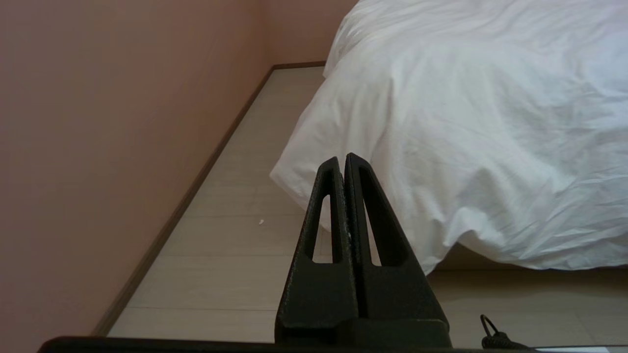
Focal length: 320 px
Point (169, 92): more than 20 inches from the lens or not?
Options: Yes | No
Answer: Yes
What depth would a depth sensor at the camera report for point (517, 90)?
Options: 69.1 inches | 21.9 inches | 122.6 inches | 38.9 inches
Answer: 21.9 inches
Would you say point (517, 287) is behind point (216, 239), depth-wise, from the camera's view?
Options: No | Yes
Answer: No
